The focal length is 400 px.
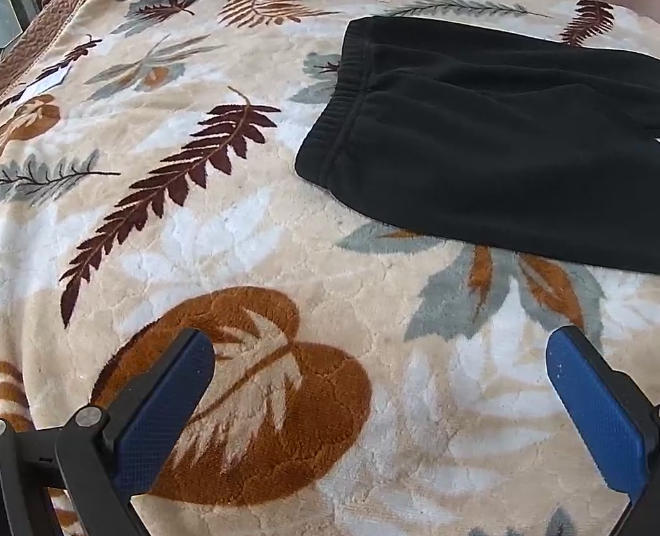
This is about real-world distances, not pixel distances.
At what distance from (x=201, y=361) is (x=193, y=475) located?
0.290ft

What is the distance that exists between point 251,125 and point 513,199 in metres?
0.198

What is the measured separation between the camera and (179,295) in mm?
209

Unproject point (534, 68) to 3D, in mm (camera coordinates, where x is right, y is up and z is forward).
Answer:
(180, 175, 285)

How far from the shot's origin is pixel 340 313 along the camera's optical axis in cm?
20.0

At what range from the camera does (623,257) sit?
0.638 feet

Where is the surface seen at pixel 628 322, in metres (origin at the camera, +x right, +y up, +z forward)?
(0.167, -0.037, 0.178)

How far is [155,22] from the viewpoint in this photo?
0.446 m

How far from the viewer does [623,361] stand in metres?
0.166

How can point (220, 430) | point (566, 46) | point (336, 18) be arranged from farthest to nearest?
point (336, 18) > point (566, 46) > point (220, 430)

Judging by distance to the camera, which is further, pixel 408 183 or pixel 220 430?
pixel 408 183

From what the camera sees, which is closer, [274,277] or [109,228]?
[274,277]

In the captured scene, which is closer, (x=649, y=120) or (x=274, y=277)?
(x=274, y=277)

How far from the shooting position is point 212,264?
22.1cm

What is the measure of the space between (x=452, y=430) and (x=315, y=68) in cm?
31.7

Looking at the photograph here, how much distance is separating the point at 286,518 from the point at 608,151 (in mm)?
293

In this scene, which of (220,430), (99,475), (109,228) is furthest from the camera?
(109,228)

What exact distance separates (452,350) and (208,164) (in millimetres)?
202

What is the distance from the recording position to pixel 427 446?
6.35 inches

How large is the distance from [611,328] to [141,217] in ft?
0.968

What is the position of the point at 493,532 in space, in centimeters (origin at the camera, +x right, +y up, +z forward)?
(6.7, -12.1, 13.7)

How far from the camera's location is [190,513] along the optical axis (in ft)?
0.499

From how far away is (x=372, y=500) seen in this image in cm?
15.1
